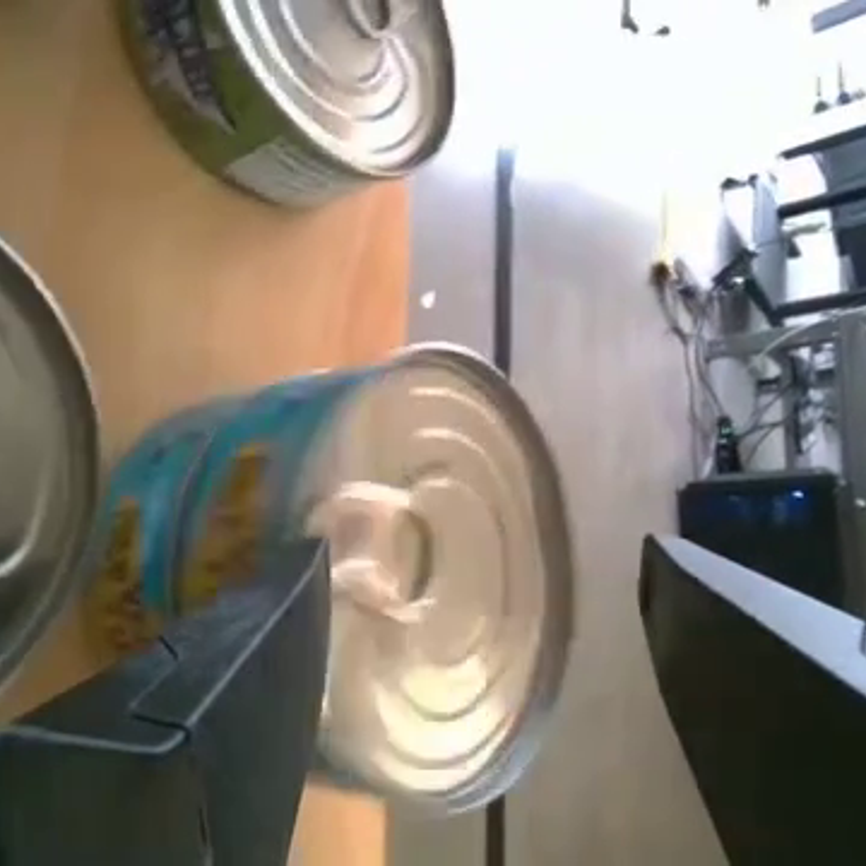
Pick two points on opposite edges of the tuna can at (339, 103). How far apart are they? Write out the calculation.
Real span ~ 7.9 cm
Edges: (152, 103), (451, 103)
Span in pixels = 451 - 152 = 299 px
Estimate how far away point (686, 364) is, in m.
2.824
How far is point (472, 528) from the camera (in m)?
0.149
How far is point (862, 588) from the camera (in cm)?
244.0
